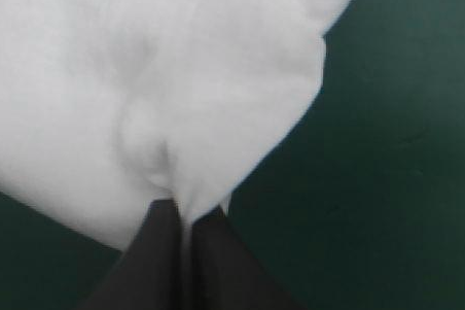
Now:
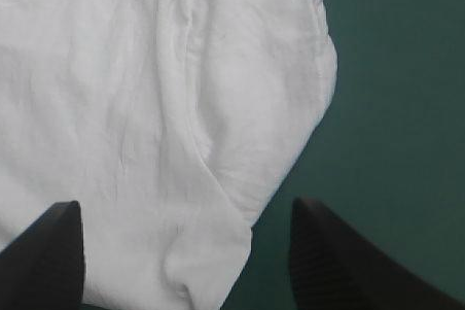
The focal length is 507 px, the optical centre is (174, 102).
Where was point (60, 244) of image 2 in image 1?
on the gripper
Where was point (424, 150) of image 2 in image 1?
out of view
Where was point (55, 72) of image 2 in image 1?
out of view
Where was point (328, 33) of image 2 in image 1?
out of view
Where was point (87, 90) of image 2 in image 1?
out of view
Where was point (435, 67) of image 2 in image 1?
out of view
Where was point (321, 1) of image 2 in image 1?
out of view
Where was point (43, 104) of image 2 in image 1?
out of view
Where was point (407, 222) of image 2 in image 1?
out of view
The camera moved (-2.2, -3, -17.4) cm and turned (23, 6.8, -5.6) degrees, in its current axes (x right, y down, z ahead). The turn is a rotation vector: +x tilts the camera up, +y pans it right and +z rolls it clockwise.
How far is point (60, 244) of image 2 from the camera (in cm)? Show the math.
Match in image 1: it moves with the camera, so can't triangulate
Depth by eye ≈ 10.2 cm
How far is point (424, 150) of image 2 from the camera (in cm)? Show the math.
Match in image 1: out of view, so can't triangulate
Depth by eye ≈ 30.7 cm
